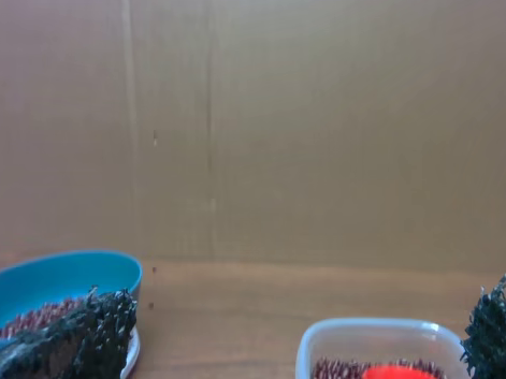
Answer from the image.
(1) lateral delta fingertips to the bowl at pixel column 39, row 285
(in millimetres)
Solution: Left 315 millimetres.
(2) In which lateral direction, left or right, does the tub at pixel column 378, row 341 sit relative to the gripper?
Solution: Right.
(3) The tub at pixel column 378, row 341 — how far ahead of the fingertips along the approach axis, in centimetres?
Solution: 18.9 centimetres.
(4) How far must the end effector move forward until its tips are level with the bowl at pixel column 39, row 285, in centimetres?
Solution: 24.6 centimetres.
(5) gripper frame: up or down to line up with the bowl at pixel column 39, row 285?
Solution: Down.
